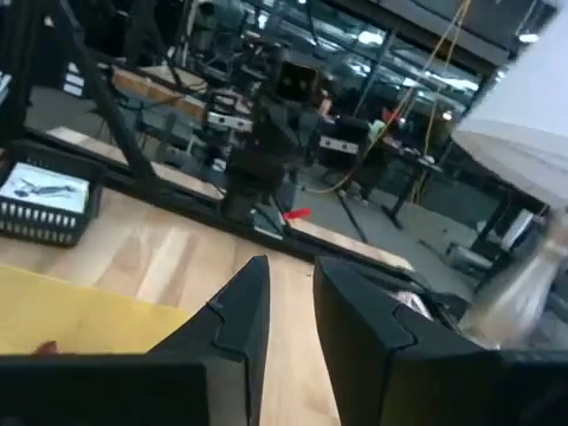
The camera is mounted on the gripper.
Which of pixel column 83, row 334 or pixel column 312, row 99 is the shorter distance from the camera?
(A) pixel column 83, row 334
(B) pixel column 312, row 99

(A)

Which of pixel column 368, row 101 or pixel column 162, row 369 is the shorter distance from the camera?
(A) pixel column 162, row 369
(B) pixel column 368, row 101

(A)

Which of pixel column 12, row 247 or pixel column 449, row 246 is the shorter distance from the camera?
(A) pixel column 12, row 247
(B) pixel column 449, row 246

(A)

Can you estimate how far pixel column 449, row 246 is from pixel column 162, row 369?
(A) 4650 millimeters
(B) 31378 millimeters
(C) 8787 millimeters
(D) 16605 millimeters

(A)

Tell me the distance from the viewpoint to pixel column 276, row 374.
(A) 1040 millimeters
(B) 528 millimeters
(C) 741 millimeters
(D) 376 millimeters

(D)

